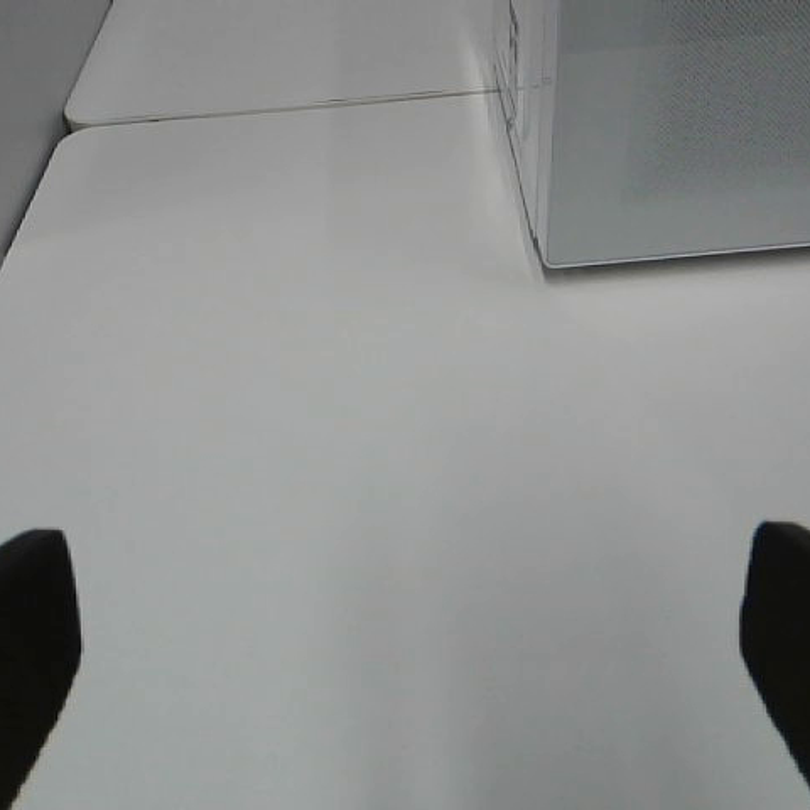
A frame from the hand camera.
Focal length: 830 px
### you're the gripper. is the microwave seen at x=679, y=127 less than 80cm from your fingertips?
yes

